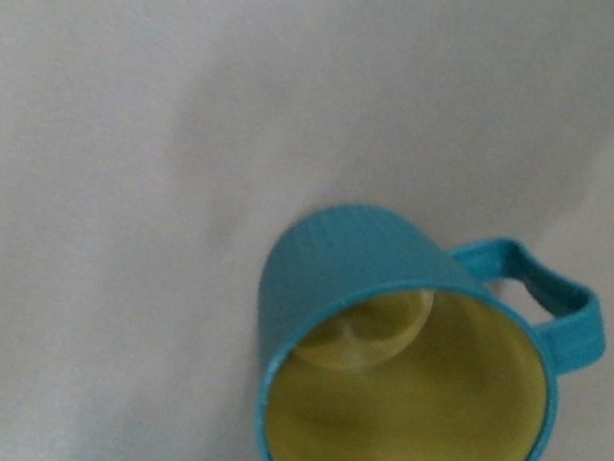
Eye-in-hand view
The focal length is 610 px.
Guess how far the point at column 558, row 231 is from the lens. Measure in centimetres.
26.3 cm
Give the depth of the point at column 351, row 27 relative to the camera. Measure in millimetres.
232 mm
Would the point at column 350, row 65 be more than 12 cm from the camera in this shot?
yes
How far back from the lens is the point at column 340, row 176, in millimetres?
247 mm
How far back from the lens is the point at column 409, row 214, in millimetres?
255 mm
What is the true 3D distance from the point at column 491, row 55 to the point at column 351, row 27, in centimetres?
5.5 cm
